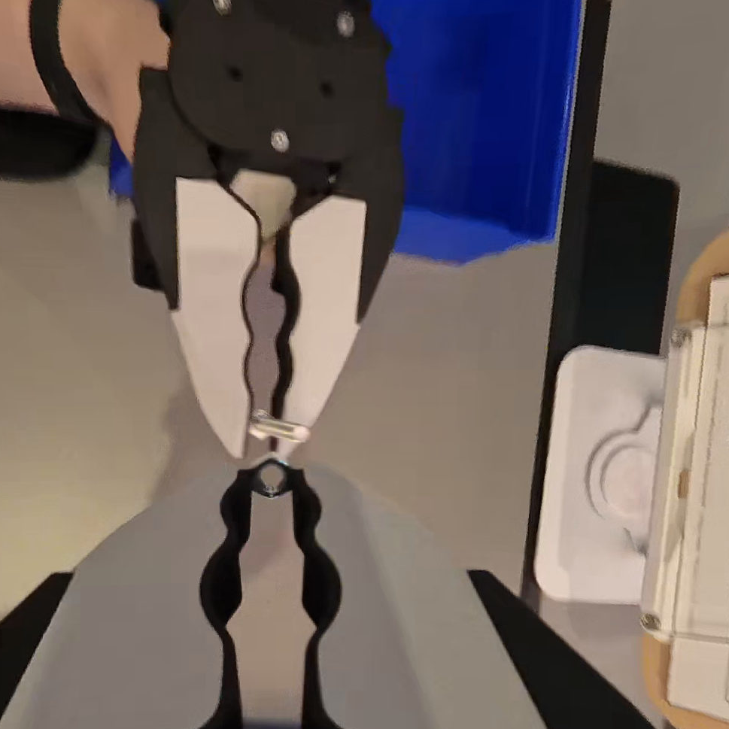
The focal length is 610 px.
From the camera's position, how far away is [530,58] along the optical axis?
52.3cm

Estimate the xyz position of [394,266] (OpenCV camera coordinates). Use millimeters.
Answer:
(20, -71, 531)

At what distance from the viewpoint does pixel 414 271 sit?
0.537 metres

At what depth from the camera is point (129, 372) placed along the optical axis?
1.443ft

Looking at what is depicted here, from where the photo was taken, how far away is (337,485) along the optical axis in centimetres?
11.7

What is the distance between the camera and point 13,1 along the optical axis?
294 mm

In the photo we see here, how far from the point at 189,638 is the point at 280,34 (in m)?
0.197

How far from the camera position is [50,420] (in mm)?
413

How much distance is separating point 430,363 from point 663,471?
19.1 cm

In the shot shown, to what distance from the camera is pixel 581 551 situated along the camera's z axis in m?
0.560

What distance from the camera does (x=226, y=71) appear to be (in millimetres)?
210

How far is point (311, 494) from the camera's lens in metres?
0.113

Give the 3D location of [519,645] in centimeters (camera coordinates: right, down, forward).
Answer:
(2.1, 3.9, 8.0)

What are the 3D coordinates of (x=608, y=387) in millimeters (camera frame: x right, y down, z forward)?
(214, 29, 590)
